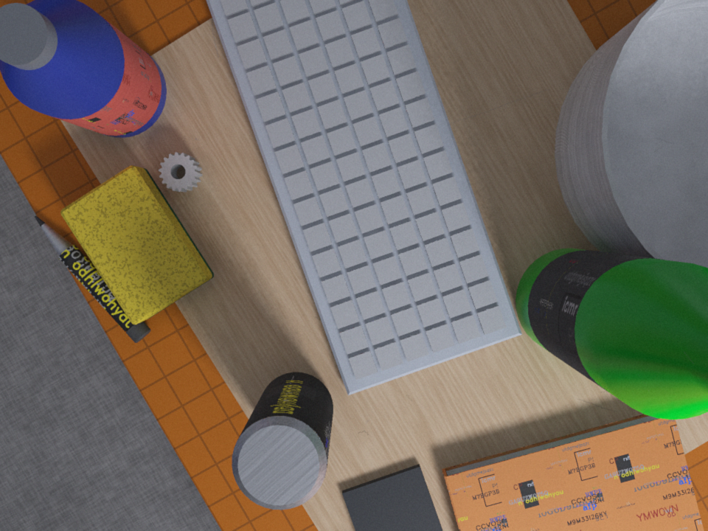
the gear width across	2.6 cm.
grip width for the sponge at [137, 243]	6.4 cm.
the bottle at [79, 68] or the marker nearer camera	The bottle.
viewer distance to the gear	53.8 cm.
